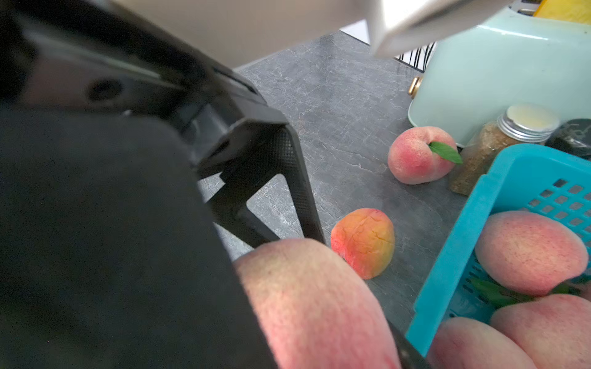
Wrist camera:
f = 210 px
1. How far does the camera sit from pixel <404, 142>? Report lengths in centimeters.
About 27.5 cm from the camera.
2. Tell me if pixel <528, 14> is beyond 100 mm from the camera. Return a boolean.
true
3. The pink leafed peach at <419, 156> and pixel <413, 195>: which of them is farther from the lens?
Looks like pixel <413, 195>.
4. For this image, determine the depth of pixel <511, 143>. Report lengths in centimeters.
Approximately 21.7 cm.
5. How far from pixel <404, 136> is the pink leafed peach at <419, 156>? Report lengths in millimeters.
Somewhere around 34 mm.
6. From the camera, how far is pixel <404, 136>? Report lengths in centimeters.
Roughly 27.8 cm from the viewpoint.
